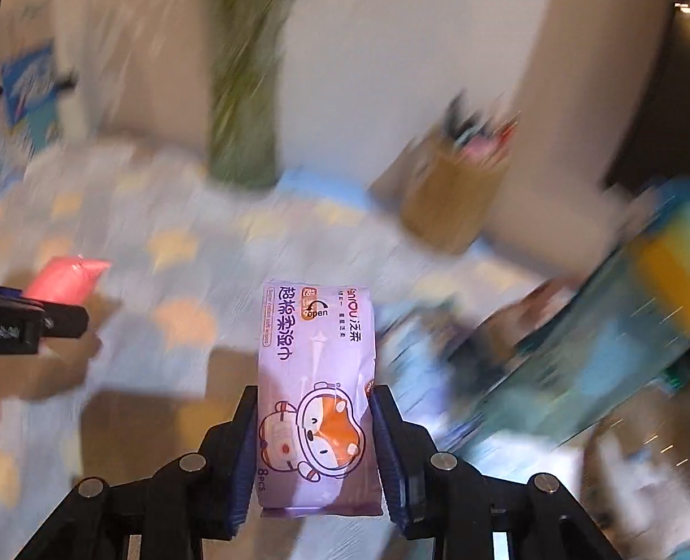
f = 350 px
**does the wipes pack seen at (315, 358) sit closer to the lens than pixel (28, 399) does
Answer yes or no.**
Yes

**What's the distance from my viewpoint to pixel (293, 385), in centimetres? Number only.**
11.2

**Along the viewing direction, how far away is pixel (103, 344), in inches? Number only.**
8.9

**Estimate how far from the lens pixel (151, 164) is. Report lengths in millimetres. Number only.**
414

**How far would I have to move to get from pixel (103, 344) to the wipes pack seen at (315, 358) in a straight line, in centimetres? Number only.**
21.4

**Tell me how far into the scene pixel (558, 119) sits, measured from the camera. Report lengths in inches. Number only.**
12.9

